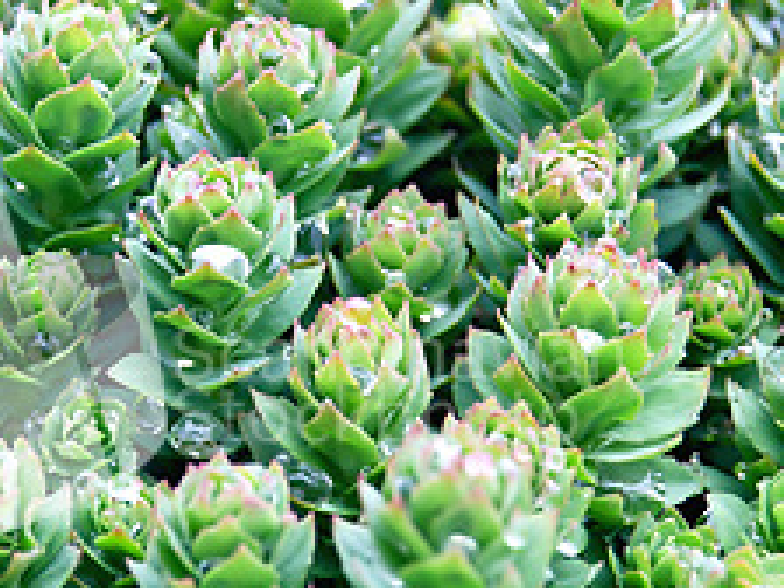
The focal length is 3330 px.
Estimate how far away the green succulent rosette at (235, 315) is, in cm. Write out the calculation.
Opposite edges: (221, 158), (221, 444)
Physical size ≈ 2.7 cm
Apparent size = 444 - 158 = 286 px
Distance = focal length × physical size / apparent size = 3330 × 2.7 / 286 = 31.4 cm
